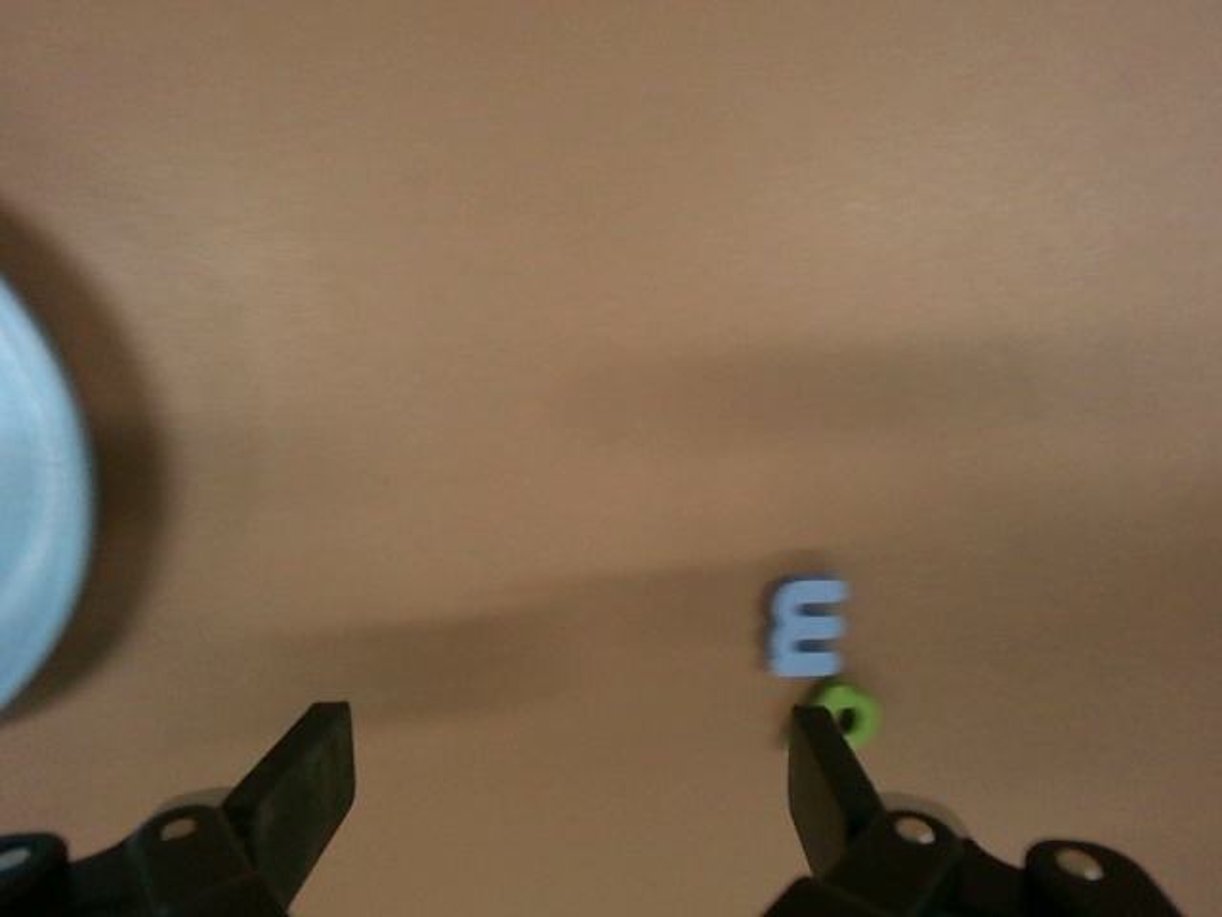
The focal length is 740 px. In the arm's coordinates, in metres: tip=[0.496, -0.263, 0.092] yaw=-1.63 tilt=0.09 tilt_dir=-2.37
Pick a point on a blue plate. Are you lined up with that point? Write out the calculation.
Blue plate: at (44, 444)
Going straight down, the gripper lands at: (569, 601)
Error right in the image ≈ -0.162 m
Error up in the image ≈ 0.063 m
Image right, in the arm's axes = (cos(yaw), sin(yaw)) = (cos(-1.63), sin(-1.63)) = (-0.059, -0.998)
Image up, in the arm's axes = (-sin(yaw), cos(yaw)) = (0.998, -0.059)
Move = error right × image right + error up × image up = -0.162 × (-0.059, -0.998) + 0.063 × (0.998, -0.059) = (0.072, 0.158) m
Target = tip + move = (0.496, -0.263) + (0.072, 0.158) = (0.568, -0.105) m
Length of the move = √(0.072² + 0.158²) = 0.174 m
Lined up (within 0.02 m)? 0.174 ≥ 0.02, so no
